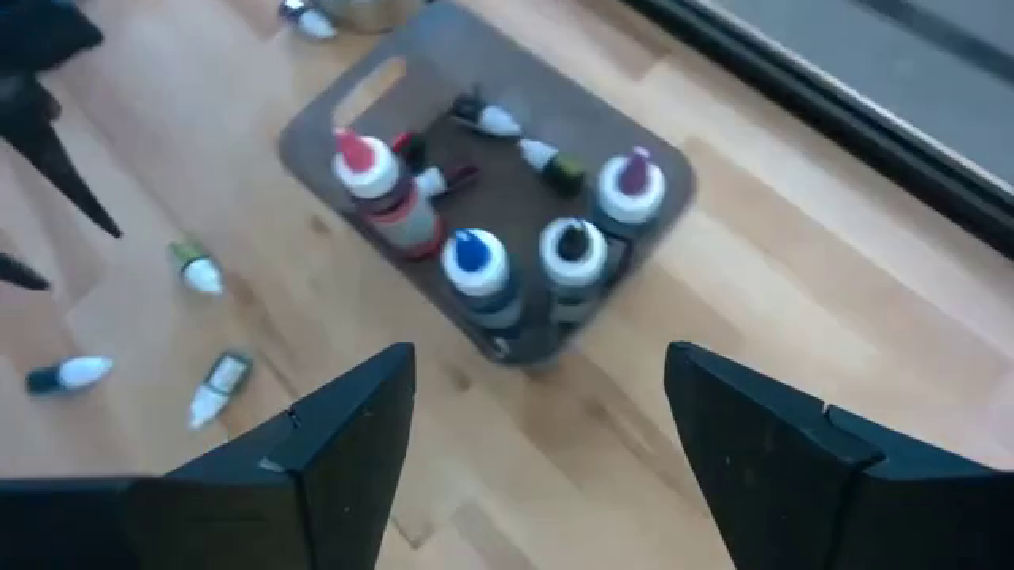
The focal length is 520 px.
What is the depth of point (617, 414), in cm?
29.7
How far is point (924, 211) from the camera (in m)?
0.312
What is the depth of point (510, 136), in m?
0.349
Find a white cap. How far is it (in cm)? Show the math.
Position in the image: (572, 274)
Endpoints: (541, 252), (607, 252)
Size in the image = 607 - 541 = 66 px
Real size: about 2.9 cm
Depth = focal length * real size / size in the image = 520 * 2.9 / 66 = 22.8 cm
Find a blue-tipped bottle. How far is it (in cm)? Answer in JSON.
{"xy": [477, 262], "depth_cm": 22.3}
